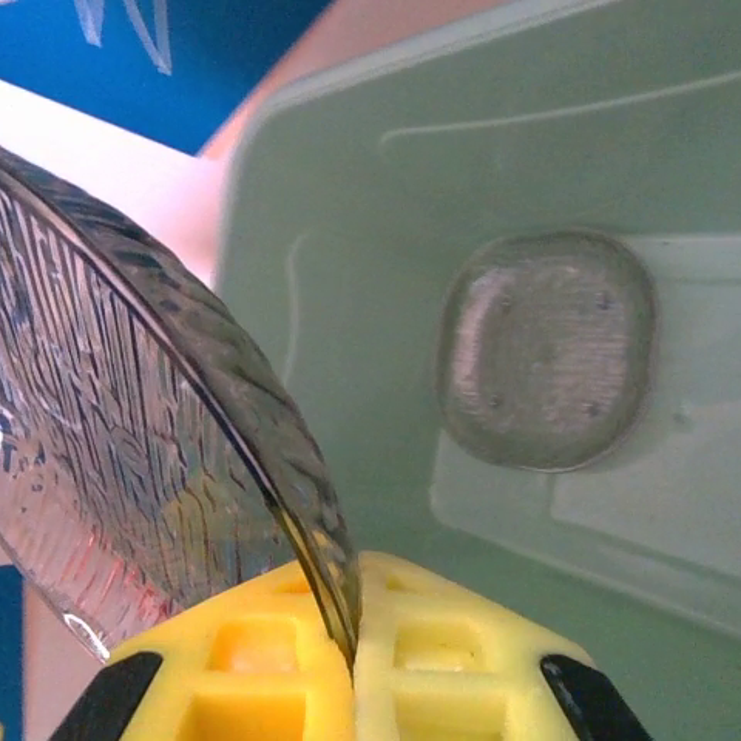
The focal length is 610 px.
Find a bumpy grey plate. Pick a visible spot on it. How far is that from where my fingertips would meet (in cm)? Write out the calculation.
Where the fingertips would meet: at (351, 587), depth ≈ 9.4 cm
Bumpy grey plate: at (550, 320), depth ≈ 37.7 cm
Forward = object depth − fingertip depth = 37.7 − 9.4 = 28.3 cm
Right of the fingertips ≈ 12.8 cm
Down from the fingertips ≈ -6.5 cm
Total distance = √(forward² + right² + down²) = √(28.3² + 12.8² + (-6.5)²) = 31.7 cm
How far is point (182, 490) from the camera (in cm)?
13.4
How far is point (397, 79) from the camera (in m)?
0.249
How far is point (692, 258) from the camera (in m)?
0.328
